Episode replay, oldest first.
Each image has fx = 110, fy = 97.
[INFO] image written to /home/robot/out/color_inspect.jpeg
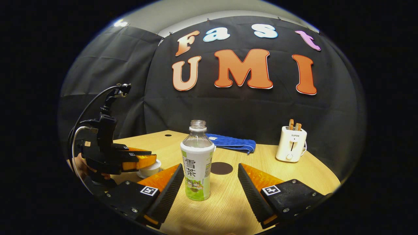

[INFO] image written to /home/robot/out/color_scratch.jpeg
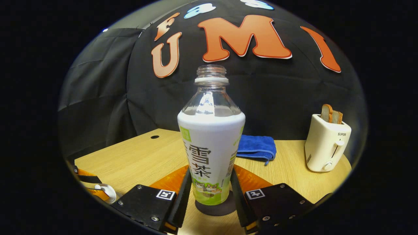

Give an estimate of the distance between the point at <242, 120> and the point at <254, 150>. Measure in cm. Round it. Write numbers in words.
Twenty-four centimetres.
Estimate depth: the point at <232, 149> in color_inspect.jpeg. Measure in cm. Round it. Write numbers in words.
Forty-eight centimetres.
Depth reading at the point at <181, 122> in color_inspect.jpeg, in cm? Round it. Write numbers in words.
Seventy-five centimetres.
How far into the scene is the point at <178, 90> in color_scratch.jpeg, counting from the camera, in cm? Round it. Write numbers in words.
Forty-nine centimetres.
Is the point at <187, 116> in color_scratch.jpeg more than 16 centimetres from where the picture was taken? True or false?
False.
